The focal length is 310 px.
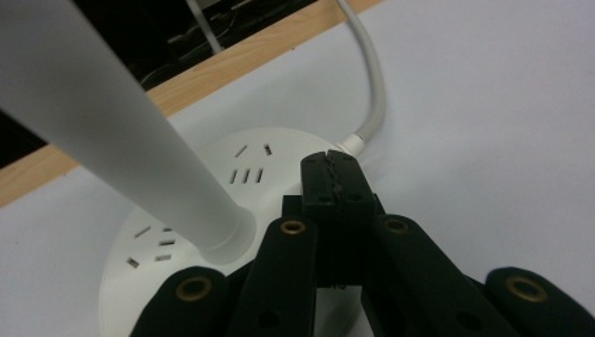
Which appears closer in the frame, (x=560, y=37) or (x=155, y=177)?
(x=155, y=177)

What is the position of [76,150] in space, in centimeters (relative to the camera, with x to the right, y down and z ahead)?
(-4.9, -0.4, 6.6)

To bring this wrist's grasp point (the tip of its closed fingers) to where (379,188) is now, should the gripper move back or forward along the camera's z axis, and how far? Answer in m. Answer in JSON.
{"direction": "forward", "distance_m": 0.033}

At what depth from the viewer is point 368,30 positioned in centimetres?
22.8

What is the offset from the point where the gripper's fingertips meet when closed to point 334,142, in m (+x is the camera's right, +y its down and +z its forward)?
(0.011, -0.022, 0.057)

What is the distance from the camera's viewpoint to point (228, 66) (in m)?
0.291

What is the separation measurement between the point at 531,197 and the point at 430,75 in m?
0.091

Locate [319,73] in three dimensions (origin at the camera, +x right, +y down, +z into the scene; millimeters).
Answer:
(15, -66, 212)

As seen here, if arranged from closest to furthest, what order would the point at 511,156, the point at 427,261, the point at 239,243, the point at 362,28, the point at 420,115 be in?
1. the point at 427,261
2. the point at 239,243
3. the point at 511,156
4. the point at 420,115
5. the point at 362,28

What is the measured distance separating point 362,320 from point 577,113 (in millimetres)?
140

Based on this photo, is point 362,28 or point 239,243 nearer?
point 239,243

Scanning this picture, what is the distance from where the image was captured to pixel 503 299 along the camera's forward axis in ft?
0.176

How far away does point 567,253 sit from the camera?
0.358ft

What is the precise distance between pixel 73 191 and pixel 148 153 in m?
0.190

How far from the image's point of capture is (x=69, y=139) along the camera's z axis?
6.4 cm

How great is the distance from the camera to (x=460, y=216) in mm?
128

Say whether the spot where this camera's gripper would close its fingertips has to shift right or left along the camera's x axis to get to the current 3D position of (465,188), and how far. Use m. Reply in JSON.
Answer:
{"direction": "right", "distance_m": 0.065}

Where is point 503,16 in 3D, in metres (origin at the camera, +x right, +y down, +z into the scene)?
(0.132, -0.098, 0.194)

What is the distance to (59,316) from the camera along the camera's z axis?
6.15 inches

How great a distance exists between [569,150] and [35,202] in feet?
1.062

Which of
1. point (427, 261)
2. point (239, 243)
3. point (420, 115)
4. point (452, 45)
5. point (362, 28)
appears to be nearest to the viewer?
point (427, 261)

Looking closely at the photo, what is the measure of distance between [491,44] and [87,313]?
0.269m

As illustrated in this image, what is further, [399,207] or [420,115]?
[420,115]

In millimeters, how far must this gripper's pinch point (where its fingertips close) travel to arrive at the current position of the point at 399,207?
45

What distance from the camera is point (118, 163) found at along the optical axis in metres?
0.071

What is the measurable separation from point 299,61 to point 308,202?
0.174m

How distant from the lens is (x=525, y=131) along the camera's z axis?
142 mm
